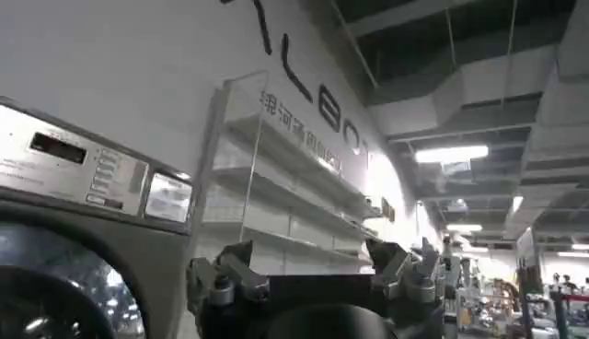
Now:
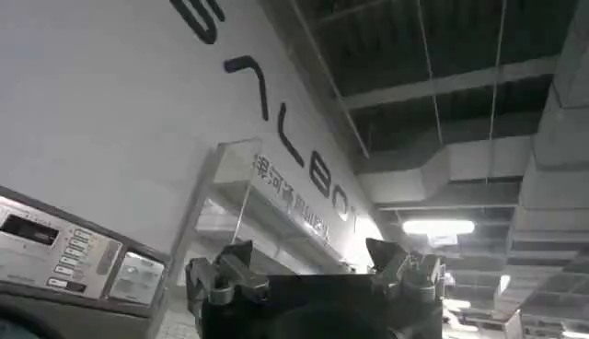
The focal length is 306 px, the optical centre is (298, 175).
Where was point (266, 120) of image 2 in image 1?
[269, 53]
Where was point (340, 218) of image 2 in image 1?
[353, 153]
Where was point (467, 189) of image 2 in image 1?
[481, 112]
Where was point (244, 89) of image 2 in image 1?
[243, 22]
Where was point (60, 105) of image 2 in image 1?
[55, 49]
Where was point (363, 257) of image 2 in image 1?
[377, 190]
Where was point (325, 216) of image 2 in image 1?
[337, 150]
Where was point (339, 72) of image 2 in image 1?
out of view
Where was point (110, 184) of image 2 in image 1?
[123, 130]
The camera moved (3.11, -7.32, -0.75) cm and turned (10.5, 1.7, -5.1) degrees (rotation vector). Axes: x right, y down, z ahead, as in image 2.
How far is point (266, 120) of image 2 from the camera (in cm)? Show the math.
Match in image 1: (269, 53)
Lens distortion: small
Without the rotation = (269, 53) rotated by (-10.5, -1.7, 5.1) degrees = (270, 112)
Shift in y = 112 - 120 = -8 px, too small to triangulate
Estimated depth ≈ 282.0 cm
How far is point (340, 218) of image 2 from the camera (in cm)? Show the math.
Match in image 1: (353, 153)
Lens distortion: small
Without the rotation = (353, 153) rotated by (-10.5, -1.7, 5.1) degrees = (343, 214)
Shift in y = 214 - 218 = -4 px, too small to triangulate
Estimated depth ≈ 420.5 cm
